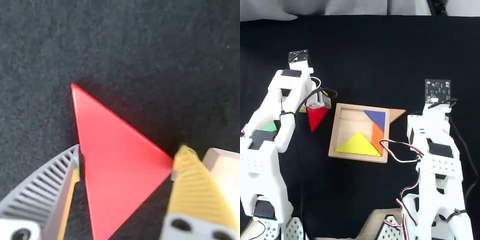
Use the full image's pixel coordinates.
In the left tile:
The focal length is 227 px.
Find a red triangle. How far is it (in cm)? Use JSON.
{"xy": [115, 155], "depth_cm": 11.3}
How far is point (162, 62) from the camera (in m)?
0.10
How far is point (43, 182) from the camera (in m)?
0.10
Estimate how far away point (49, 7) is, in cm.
8.7
